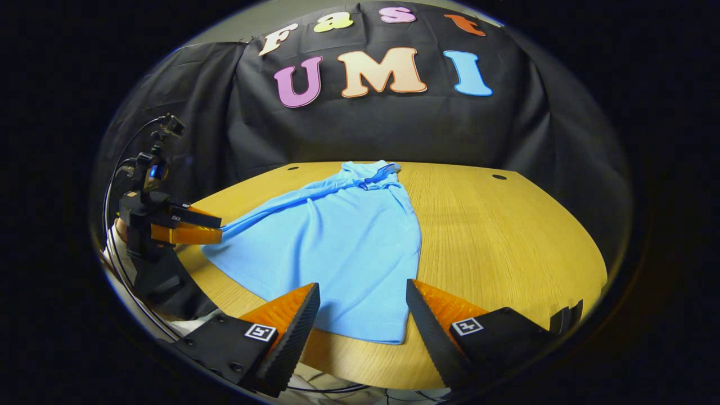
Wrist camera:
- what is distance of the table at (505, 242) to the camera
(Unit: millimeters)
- 199 millimeters
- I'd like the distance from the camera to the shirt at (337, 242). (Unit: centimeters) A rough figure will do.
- 26 centimeters
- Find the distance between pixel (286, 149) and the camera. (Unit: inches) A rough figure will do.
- 34 inches
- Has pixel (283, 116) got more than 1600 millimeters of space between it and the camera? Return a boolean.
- false
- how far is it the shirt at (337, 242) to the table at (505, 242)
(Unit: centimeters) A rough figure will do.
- 26 centimeters
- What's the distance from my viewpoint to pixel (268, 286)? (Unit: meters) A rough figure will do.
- 0.18 meters
